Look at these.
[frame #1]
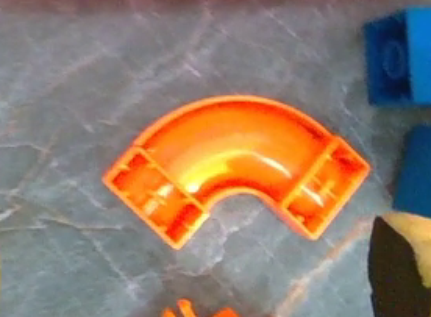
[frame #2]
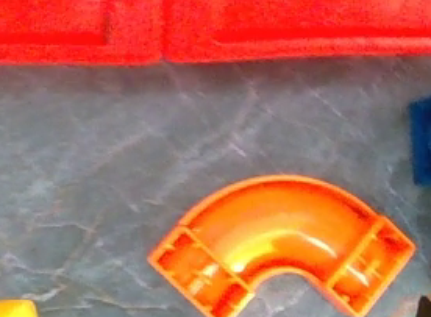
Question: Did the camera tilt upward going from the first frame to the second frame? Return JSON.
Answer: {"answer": "yes"}

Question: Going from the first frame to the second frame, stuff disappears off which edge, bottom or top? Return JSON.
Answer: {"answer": "bottom"}

